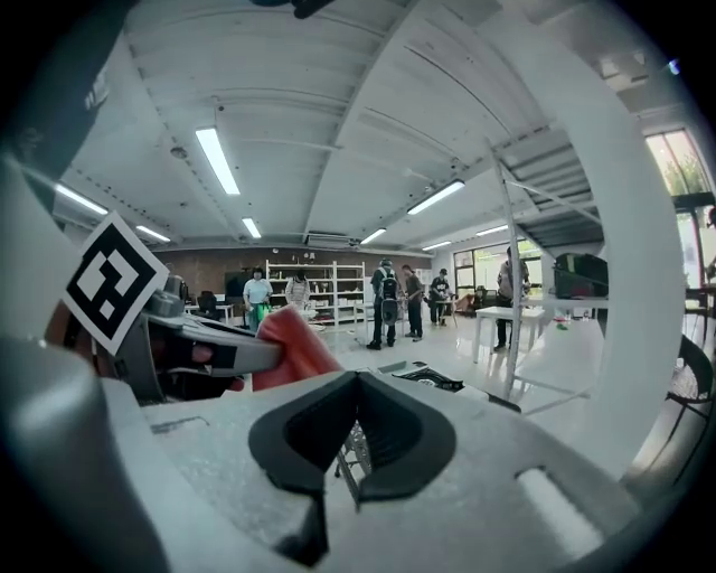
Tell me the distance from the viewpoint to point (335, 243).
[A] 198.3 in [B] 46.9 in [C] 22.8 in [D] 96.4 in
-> [A] 198.3 in
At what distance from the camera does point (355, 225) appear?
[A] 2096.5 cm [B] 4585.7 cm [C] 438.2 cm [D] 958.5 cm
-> [C] 438.2 cm
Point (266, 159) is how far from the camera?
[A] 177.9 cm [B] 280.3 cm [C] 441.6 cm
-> [A] 177.9 cm
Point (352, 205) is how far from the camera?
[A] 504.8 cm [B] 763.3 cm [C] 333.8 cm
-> [C] 333.8 cm
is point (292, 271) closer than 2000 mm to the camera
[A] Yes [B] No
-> [B] No
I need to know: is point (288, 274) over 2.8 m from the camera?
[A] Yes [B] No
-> [A] Yes
